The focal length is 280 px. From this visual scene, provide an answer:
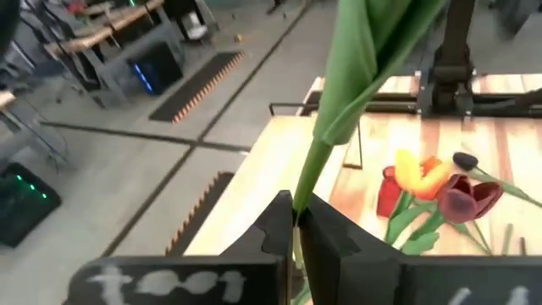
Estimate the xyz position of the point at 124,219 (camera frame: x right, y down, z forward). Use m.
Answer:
(-1.039, 0.449, 1.914)

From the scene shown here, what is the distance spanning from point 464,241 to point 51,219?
267.0cm

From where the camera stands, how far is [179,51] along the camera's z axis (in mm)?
3494

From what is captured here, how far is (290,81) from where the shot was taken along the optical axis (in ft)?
8.689

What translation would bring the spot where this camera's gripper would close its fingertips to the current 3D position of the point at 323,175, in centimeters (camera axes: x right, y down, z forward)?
(8.0, 1.7, 37.3)

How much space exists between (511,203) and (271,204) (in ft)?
1.999

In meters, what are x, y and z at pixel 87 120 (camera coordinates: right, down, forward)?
(-2.195, -0.407, 3.223)

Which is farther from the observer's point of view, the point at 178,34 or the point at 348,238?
the point at 178,34

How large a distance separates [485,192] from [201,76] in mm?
3319

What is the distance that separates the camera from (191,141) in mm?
2379

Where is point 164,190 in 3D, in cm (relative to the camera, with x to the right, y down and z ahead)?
(-79.8, 25.9, 202.1)

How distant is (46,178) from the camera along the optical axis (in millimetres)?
2570

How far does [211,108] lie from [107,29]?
1.317m

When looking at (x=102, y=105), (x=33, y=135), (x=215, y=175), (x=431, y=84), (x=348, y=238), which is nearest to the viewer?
(x=348, y=238)

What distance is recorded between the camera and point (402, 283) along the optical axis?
37 millimetres

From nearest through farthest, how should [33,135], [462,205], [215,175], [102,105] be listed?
[462,205]
[215,175]
[33,135]
[102,105]

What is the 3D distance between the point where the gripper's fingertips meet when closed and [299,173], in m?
0.395

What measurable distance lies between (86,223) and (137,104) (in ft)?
5.271

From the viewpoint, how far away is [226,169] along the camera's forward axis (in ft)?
6.593

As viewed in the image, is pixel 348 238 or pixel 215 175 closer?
pixel 348 238

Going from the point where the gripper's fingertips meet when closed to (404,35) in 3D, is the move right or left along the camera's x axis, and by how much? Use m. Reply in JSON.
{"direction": "right", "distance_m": 0.021}

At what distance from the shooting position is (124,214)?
194.5 cm

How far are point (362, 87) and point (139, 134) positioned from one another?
2.956 meters

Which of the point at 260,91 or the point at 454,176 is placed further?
the point at 260,91

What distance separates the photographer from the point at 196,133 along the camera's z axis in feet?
7.987

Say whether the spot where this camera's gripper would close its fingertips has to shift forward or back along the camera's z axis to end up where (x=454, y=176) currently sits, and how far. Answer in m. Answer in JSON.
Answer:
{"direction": "forward", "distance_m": 0.121}

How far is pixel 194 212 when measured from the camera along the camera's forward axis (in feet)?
5.859
